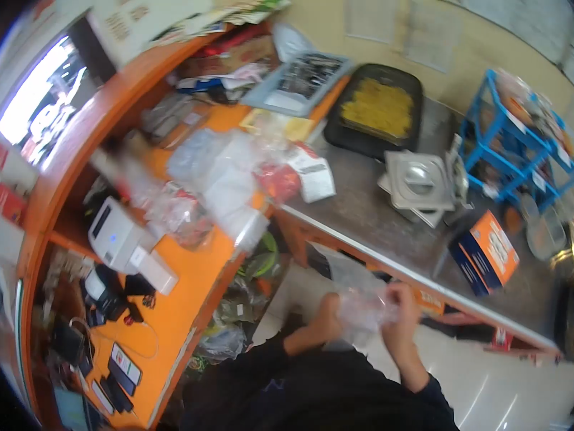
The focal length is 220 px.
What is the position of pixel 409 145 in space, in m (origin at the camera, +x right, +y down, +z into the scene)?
(0.397, -0.229, 0.618)

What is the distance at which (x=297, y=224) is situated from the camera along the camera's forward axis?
0.78 meters

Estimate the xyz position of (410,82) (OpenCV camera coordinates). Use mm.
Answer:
(495, -550, 681)

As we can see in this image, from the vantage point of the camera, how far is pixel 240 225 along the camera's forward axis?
2.107 feet

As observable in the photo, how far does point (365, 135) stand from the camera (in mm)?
686

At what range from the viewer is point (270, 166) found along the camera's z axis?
0.59 m

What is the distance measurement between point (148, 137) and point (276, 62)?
699 mm

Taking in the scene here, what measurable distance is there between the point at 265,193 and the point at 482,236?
1.919ft

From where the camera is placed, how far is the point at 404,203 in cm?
47.2

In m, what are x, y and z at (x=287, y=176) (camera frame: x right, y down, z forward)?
(0.000, -0.102, 0.587)

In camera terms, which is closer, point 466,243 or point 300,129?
point 466,243

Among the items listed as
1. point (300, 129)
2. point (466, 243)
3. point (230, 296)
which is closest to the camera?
point (466, 243)

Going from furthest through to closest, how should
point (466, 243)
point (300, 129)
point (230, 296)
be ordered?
point (230, 296)
point (300, 129)
point (466, 243)

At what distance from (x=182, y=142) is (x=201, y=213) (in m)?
0.41

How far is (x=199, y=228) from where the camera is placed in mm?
591

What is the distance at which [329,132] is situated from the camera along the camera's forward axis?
708 mm

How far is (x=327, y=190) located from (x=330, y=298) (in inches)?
13.18

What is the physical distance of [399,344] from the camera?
25.4 cm

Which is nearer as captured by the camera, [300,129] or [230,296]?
[300,129]

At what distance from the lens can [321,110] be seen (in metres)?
0.72

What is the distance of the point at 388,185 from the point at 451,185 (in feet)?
0.67

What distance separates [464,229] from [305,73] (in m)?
0.81
